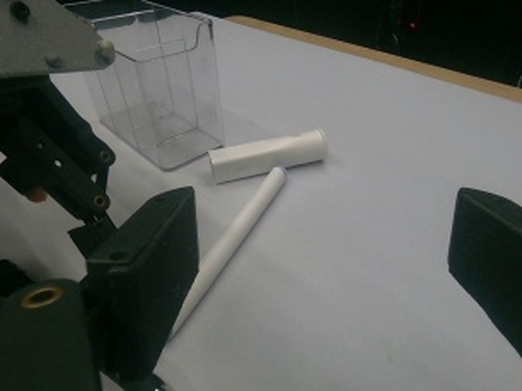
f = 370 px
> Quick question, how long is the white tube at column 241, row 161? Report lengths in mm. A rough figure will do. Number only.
88
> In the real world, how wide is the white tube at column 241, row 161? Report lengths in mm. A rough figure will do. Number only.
20
